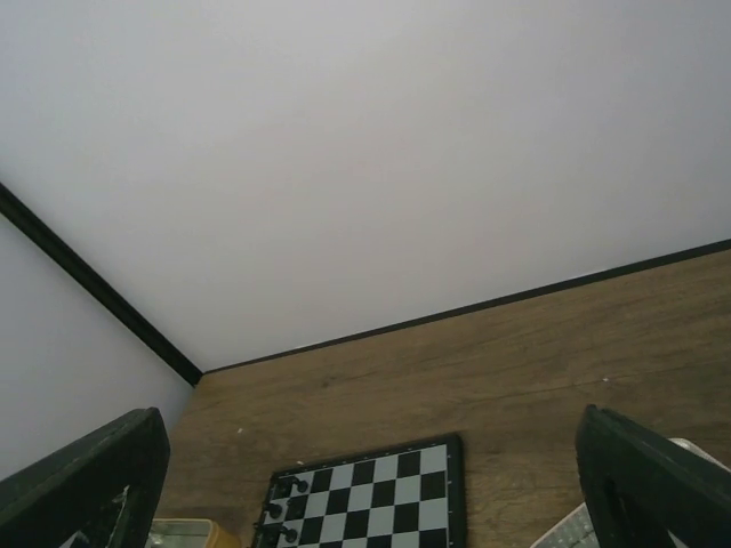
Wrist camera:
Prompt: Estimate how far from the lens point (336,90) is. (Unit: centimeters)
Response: Around 57.2 cm.

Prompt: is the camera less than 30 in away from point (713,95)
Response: Yes

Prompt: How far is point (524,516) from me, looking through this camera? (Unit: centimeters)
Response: It's about 44.2 cm away.

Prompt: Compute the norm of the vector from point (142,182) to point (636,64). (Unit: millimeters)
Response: Around 715 mm, point to point.

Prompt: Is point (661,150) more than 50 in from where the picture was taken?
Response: No

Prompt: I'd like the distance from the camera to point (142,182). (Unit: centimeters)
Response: Close to 73.2 cm.

